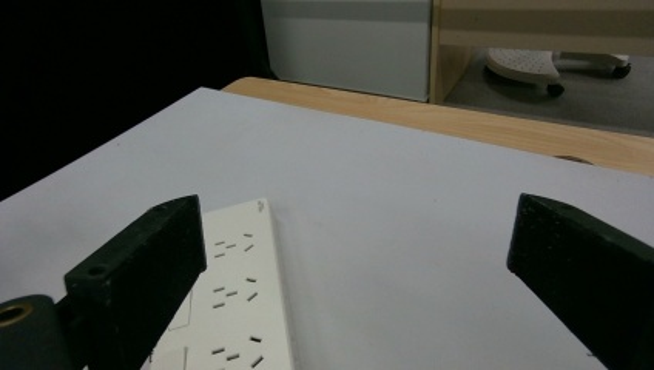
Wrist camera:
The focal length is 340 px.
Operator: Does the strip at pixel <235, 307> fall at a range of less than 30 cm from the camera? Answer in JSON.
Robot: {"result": true}
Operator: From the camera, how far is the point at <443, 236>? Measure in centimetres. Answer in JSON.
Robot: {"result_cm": 26.9}
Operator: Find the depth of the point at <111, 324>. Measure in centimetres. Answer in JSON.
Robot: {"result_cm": 6.0}
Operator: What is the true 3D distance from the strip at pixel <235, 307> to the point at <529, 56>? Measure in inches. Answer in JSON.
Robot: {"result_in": 73.7}
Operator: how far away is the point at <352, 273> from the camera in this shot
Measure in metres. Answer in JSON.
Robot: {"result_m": 0.256}
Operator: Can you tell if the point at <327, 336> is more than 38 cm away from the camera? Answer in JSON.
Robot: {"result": false}
